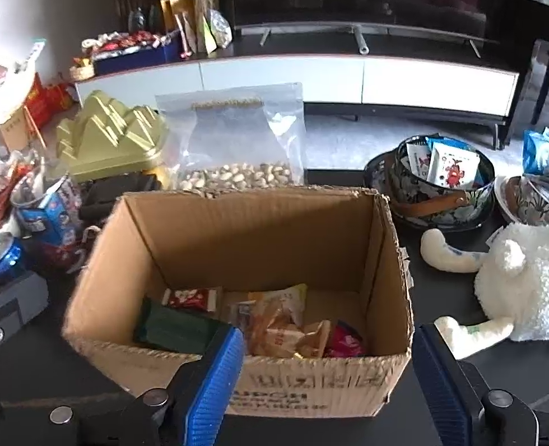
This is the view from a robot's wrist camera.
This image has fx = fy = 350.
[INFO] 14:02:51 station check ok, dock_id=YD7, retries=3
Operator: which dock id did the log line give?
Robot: The dock id is YD7.
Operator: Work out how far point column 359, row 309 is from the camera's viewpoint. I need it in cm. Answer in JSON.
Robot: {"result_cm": 35.3}
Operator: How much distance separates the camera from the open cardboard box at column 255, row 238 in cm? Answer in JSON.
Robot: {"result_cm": 32.5}
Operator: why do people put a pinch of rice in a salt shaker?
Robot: The rice soaks up moisture so the salt doesn't clump.
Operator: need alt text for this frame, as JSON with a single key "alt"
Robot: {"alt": "Blue gripper fingers in front of an open cardboard box of wrapped snacks on a black table"}
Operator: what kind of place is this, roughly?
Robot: It looks like a living room, with a low white-fronted cabinet along the back.
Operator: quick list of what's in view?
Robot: An open cardboard box with wrapped snacks, a clear bag of nuts, a dark basket with packets, a white plush toy, a greenish-gold container and blue gripper fingers.
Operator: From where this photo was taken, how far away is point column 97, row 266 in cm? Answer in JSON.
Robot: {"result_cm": 25.4}
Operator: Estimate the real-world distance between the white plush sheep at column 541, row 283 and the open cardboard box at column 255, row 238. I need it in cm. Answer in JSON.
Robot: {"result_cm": 28.5}
